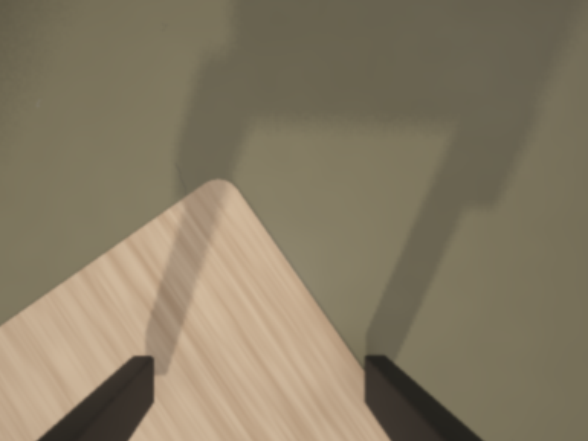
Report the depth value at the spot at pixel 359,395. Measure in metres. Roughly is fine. Roughly 0.16 m
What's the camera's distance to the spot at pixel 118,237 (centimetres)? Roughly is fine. Roughly 16 cm
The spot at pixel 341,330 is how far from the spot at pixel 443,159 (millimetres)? Roughly 88 mm
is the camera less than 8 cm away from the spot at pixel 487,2 No
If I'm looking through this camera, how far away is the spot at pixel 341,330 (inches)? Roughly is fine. Roughly 6 in
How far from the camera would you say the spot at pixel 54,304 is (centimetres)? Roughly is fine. Roughly 16 cm
